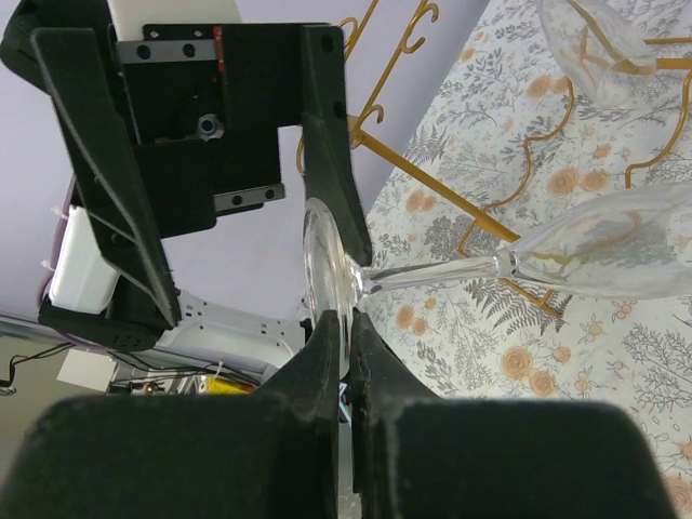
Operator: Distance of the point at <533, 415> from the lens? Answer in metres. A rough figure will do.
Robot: 0.03 m
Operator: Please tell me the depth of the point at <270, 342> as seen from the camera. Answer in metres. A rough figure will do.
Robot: 0.59 m
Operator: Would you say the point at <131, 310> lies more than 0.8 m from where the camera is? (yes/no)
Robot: no
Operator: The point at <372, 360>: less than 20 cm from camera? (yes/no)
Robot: yes
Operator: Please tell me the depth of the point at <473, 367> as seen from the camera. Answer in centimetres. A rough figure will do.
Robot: 55 cm
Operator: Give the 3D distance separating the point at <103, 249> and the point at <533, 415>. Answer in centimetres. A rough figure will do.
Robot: 22 cm
